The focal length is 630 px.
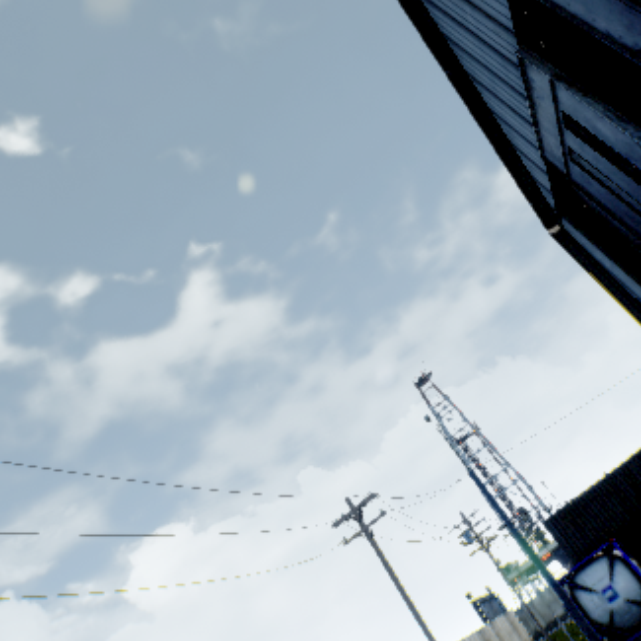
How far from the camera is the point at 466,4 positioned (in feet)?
46.4

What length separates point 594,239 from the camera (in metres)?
19.2

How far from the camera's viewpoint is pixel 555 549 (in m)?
82.1

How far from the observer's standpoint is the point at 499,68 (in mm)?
15401

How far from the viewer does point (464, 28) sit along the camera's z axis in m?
15.4

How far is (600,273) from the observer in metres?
21.6

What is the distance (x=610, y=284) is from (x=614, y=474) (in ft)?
74.4

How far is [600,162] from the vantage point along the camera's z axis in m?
14.2

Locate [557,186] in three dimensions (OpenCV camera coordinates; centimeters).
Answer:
(719, -420, 1909)

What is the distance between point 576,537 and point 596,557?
1429 cm

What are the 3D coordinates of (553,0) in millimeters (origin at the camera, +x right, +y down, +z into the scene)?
(3992, -5537, 10470)

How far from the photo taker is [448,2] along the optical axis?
14972 millimetres

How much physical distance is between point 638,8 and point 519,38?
4571 millimetres

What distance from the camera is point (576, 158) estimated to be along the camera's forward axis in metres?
17.2

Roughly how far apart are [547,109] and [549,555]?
79.0 metres

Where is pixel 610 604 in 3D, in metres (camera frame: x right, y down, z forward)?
(11.26, 10.85, 25.98)
